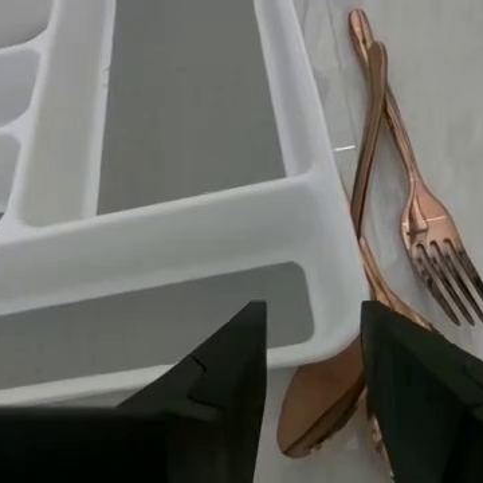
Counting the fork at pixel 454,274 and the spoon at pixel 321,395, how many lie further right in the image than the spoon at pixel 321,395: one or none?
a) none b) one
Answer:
b
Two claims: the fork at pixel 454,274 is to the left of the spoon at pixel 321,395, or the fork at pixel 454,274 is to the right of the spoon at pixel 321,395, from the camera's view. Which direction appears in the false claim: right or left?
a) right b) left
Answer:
b
